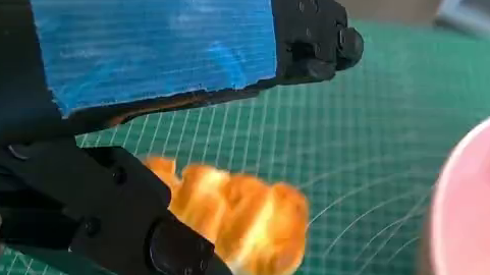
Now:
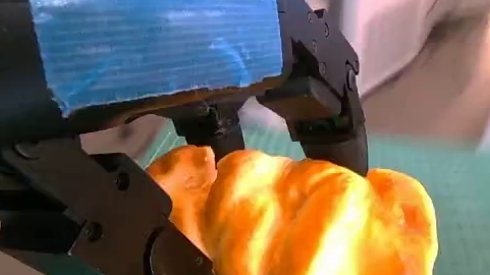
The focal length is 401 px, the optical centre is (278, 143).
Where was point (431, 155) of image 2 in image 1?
[393, 28]
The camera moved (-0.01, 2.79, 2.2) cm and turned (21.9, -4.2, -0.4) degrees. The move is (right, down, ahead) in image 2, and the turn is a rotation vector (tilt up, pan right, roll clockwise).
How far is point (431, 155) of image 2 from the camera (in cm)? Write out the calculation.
Match in image 1: (393, 28)
Lens distortion: small
Corrected for the turn = (393, 28) rotated by (-21.9, 4.2, 0.4) degrees = (422, 185)
Parallax in y = 185 - 155 = 30 px
Pixels from centre = 185 - 143 = 42 px
Depth = (focal length * move down - pixels from centre * move ahead) / parallax = (401 * 2.79 - 42 * 2.2) / 30 = (1118.79 - 92.4) / 30 = 1026.39 / 30 = 34.2 cm
